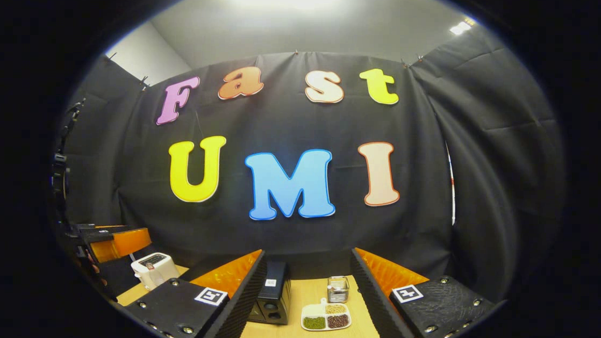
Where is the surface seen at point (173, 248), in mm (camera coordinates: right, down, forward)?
(-694, 466, 648)

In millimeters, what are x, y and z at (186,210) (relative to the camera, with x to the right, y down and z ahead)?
(-548, 214, 671)

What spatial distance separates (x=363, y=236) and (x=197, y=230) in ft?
2.592

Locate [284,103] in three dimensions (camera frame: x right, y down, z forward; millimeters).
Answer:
(-73, -337, 735)

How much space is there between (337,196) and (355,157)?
0.216m

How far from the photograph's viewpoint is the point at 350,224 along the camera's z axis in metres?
0.716

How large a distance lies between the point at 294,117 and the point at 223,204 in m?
0.536

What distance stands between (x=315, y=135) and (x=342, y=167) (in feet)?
0.648

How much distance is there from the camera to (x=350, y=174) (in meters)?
0.732

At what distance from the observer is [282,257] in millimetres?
687

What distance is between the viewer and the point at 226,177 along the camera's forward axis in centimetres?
70.0

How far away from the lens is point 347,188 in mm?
726

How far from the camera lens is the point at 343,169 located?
73.1 centimetres

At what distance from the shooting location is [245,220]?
699 mm

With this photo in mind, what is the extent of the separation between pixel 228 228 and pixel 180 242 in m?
0.322

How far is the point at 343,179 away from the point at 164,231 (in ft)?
3.194

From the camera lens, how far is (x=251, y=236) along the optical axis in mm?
694

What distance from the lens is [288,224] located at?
27.58 inches
